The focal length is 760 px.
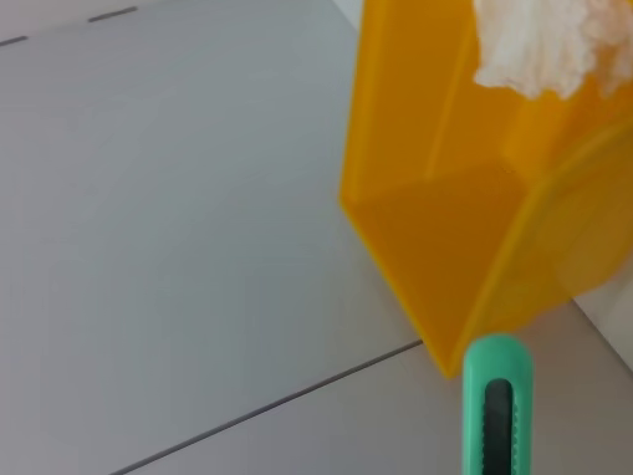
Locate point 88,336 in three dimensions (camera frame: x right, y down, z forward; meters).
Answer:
(-0.146, 0.063, 0.483)

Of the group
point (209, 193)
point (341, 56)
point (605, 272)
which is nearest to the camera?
point (605, 272)

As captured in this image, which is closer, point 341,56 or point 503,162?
point 503,162

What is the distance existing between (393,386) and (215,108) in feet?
0.910

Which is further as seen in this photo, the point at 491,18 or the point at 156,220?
the point at 156,220

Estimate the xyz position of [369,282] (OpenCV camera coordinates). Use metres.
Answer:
(0.036, 0.031, 0.512)

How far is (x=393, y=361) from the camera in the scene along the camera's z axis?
1.559 feet

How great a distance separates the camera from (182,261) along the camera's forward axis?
1.705ft

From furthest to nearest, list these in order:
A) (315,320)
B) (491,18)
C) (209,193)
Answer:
1. (209,193)
2. (315,320)
3. (491,18)

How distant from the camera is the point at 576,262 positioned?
1.278 ft

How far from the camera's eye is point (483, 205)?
48.5 cm

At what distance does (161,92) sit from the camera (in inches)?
24.55

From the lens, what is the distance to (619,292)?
457mm

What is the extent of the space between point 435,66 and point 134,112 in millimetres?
287

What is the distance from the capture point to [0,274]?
0.512 m

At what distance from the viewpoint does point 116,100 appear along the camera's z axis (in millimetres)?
618

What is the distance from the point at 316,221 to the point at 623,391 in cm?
22.8

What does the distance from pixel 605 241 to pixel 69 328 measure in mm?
326

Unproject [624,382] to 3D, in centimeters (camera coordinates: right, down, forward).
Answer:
(18.9, 8.9, 46.9)

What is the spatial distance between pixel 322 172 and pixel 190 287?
13.9cm

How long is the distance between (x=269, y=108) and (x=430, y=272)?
228 mm

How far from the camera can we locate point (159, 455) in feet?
1.433

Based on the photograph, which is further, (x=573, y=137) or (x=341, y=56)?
(x=341, y=56)
